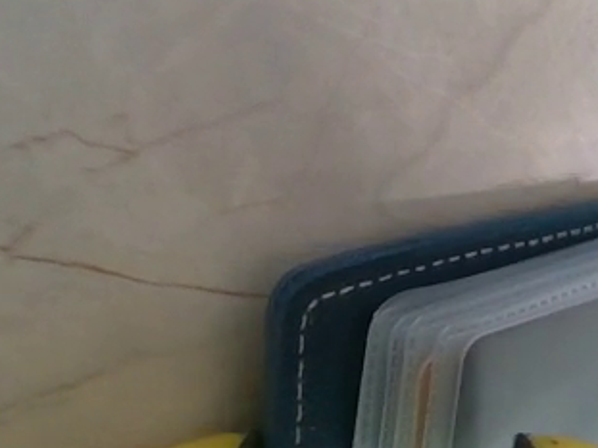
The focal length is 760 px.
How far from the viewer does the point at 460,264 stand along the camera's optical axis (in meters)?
0.097

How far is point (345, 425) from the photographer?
0.304 ft

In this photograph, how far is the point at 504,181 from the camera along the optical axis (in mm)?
105

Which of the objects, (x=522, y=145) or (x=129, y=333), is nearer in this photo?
(x=129, y=333)

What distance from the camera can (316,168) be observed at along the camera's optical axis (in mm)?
88

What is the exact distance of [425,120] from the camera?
94 mm

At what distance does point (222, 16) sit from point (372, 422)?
0.050m

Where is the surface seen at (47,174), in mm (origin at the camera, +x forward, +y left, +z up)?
(74, 23, 5)

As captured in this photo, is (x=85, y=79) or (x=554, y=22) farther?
(x=554, y=22)

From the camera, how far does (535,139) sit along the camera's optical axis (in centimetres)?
10.6

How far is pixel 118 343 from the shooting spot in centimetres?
8.4

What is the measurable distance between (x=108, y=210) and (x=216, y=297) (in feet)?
0.056

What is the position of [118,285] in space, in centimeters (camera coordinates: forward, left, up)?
(8.1, 1.9, -0.6)

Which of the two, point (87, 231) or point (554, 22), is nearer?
point (87, 231)

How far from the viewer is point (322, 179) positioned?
8.9cm

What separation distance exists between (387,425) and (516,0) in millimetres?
56

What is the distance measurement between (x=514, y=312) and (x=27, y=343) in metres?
0.056

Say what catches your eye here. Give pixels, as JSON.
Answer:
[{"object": "clear sleeves", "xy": [548, 379]}]
